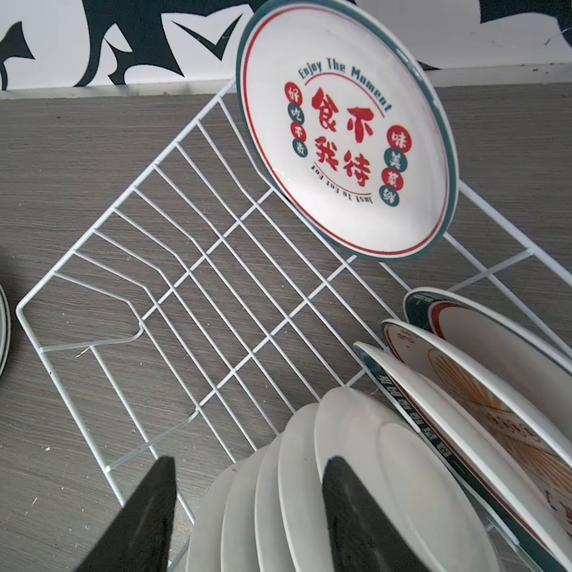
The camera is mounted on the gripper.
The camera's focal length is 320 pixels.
- Must the jaws be moved left so they line up with the lettered plate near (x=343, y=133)?
- No.
- What's the approach-axis offset to the lettered plate from the fingertips? (in centimeters) Round it. Don't use digits.
- Nineteen centimetres.
